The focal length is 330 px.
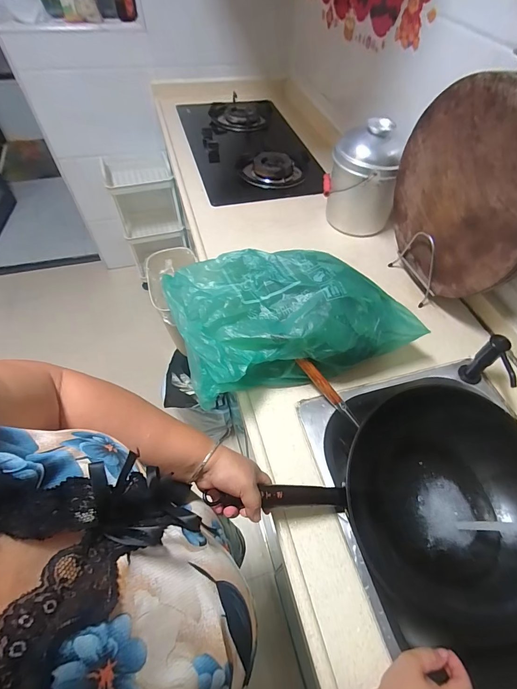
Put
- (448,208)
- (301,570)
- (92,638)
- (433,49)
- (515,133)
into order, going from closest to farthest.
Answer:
1. (92,638)
2. (301,570)
3. (515,133)
4. (448,208)
5. (433,49)

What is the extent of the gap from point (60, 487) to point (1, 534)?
4.6cm

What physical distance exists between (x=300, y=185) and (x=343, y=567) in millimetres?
1085

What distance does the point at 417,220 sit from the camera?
0.77 m

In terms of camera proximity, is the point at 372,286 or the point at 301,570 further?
the point at 372,286

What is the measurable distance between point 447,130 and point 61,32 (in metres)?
1.71

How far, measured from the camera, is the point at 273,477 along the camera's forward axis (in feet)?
1.71

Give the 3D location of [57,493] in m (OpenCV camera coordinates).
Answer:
(-0.137, 0.104, 0.232)

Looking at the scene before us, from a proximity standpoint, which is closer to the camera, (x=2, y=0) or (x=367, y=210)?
(x=367, y=210)

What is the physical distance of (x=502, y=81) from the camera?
543 millimetres

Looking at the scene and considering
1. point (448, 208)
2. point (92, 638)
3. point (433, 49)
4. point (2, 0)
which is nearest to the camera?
point (92, 638)

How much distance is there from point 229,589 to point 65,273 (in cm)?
264.4

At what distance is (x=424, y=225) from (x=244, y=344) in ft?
1.67

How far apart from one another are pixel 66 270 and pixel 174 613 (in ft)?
8.71

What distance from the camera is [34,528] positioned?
0.672 feet

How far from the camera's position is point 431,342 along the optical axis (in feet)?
2.34

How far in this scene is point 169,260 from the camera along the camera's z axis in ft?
3.78

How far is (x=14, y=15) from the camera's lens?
1.52m

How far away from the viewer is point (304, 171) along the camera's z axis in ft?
3.87

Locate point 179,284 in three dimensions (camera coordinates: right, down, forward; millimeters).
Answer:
(-138, -104, 619)

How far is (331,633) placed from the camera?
399 mm

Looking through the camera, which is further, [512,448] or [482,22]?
[482,22]

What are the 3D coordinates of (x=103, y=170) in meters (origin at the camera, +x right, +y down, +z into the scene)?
(-0.797, -0.893, 1.888)
